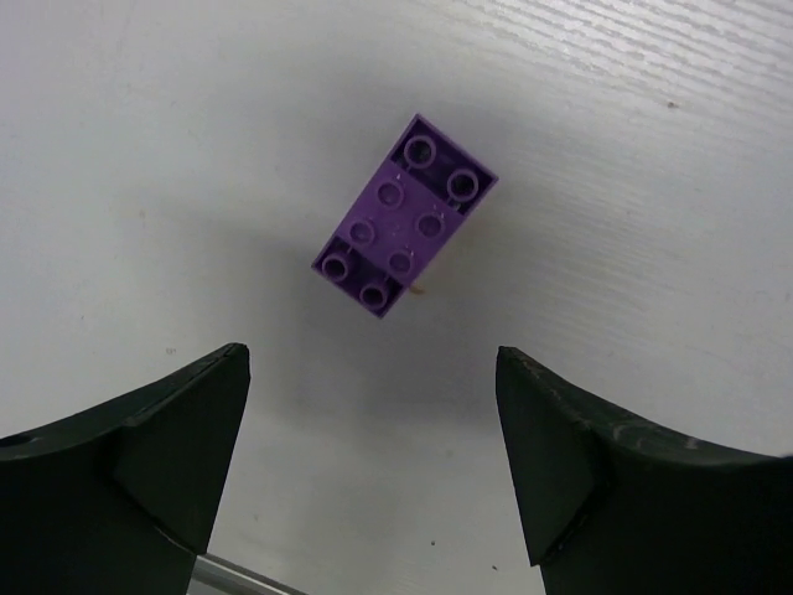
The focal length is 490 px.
the purple brick seen at (428,185) - width - 31 millimeters.
true length of the purple brick seen at (428,185) - 60 millimeters.
the purple brick seen at (428,185) camera distance - 151 millimeters.
